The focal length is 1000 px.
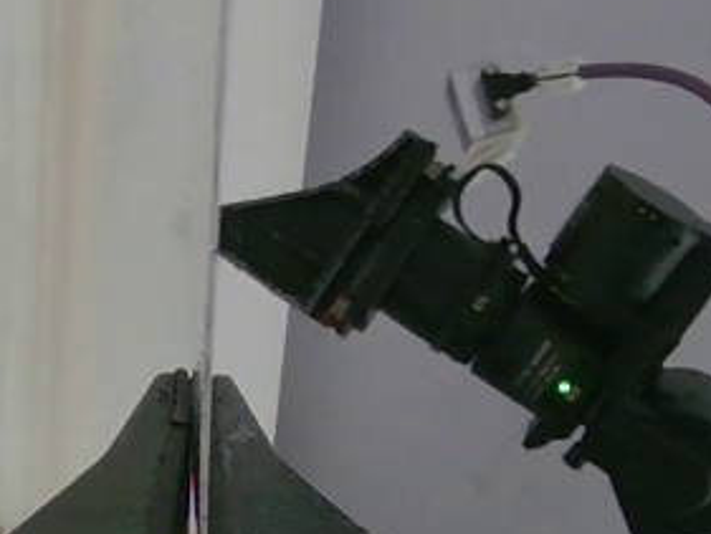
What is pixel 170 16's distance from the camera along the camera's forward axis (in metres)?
0.572

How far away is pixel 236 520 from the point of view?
0.088 m

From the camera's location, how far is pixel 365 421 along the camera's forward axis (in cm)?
91.2

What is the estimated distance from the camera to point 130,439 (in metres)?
0.111

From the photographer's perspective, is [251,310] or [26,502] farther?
[251,310]

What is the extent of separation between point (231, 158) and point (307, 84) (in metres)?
0.147

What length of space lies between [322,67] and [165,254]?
29.9 cm

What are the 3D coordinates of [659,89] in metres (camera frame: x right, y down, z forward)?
(0.224, -0.133, 0.789)

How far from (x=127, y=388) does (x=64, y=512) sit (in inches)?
20.96

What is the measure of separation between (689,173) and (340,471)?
395mm

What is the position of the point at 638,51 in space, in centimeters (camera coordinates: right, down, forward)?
(21.0, -16.2, 78.8)

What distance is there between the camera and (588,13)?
2.604 feet

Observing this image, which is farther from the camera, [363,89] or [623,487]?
[363,89]

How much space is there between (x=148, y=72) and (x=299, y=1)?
0.740ft

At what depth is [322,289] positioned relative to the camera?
18.33 inches

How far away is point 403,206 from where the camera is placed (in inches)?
18.13

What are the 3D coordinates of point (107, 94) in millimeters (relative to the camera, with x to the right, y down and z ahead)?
(-135, -93, 526)

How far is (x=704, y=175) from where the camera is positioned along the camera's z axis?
0.788m

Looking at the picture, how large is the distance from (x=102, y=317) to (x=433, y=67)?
394 millimetres

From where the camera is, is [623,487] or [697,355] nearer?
[623,487]

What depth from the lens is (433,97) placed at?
839 mm
